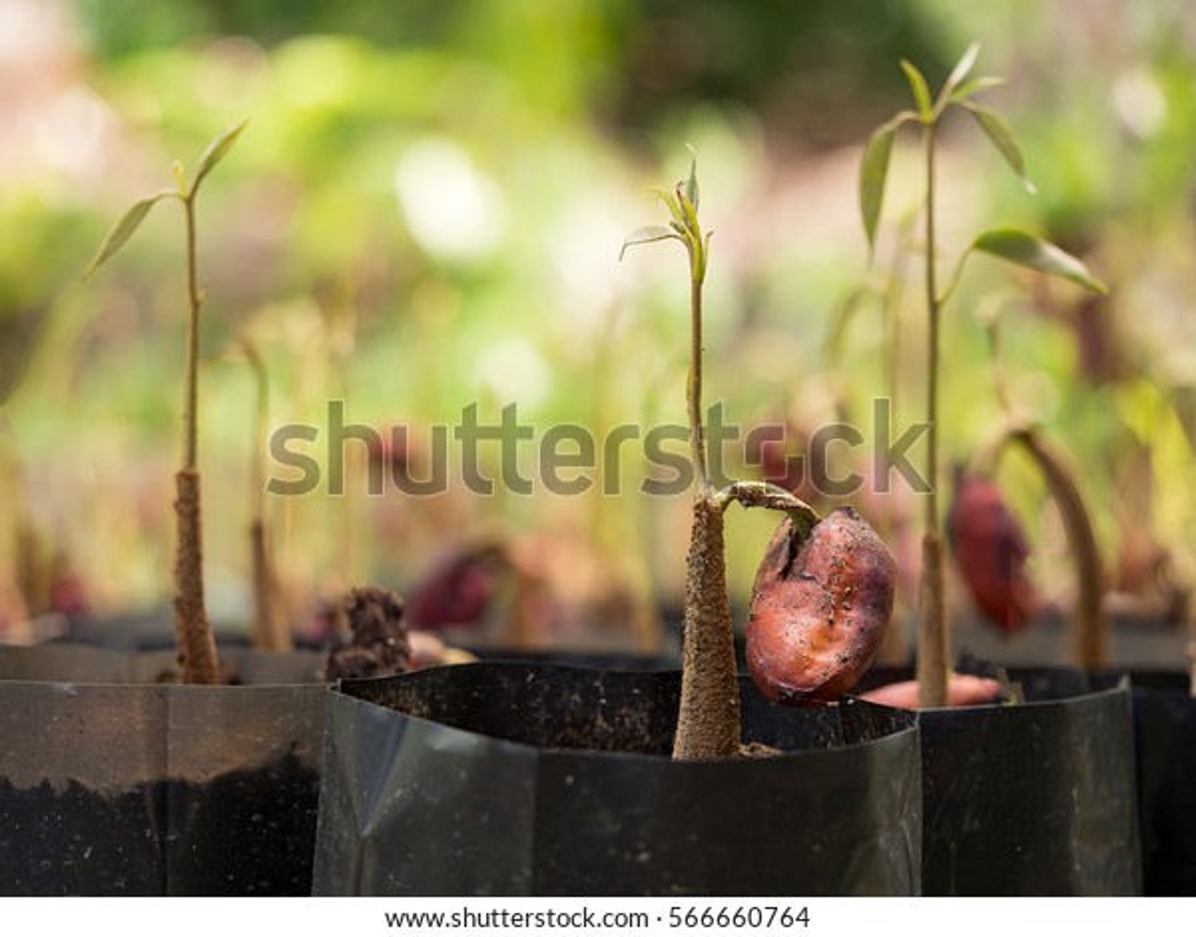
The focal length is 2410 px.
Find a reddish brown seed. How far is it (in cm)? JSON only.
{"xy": [820, 609], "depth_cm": 52.7}
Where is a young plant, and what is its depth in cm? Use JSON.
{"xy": [937, 298], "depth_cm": 63.4}
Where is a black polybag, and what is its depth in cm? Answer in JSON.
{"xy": [606, 788], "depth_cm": 49.4}
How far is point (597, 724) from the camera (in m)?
0.594
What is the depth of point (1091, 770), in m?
0.591
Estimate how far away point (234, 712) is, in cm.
57.8
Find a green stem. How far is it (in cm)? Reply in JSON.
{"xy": [933, 533], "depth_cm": 61.6}
